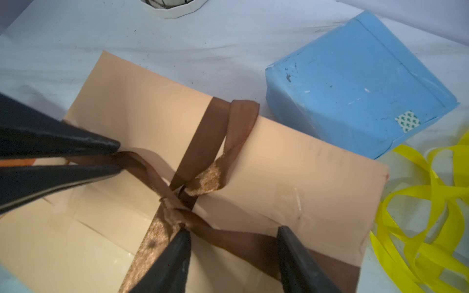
Please tell me how far I should go up or down in the gripper frame to center on the blue box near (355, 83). (Unit: centimetres) Answer: up 6.3 cm
how far forward must the claw go to be level with the blue box
(Unit: centimetres) Answer: 11.7 cm
Is the yellow ribbon beyond where the jaws end up after a 5 cm advance along their pointing direction? Answer: yes
Find the left/right offset of the yellow ribbon relative to the tips of the gripper. (Unit: centimetres) Answer: right 23.3 cm
